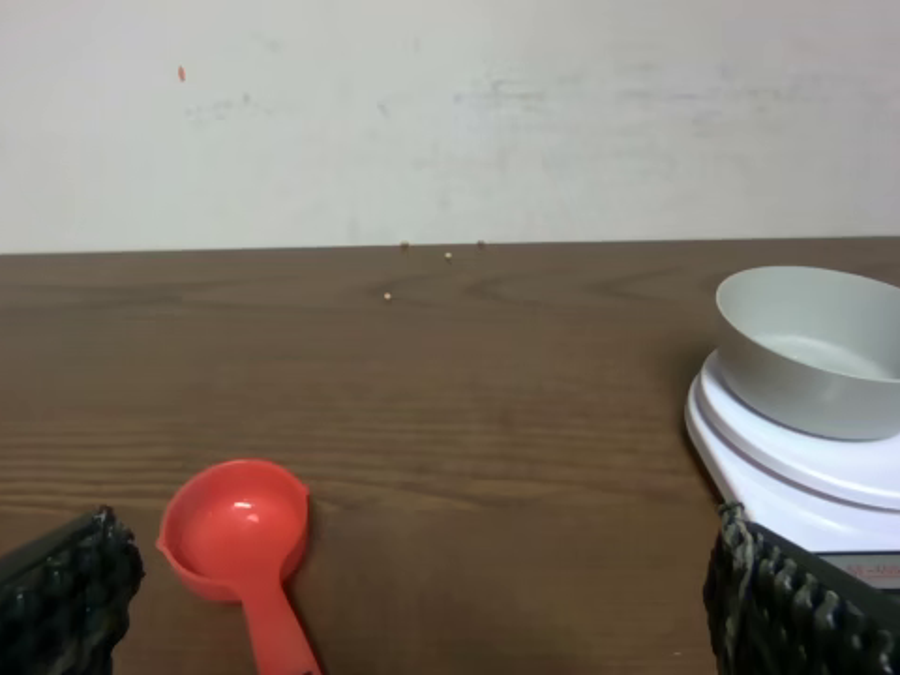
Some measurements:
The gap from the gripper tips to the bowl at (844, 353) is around 36 cm.
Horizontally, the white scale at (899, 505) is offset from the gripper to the right.
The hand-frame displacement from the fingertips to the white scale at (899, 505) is 21 cm to the right, 12 cm down and 14 cm forward.
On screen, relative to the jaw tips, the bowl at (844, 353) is higher.
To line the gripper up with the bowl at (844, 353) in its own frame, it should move 25 cm to the right and 9 cm down.
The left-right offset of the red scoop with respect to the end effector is 9 cm to the left.
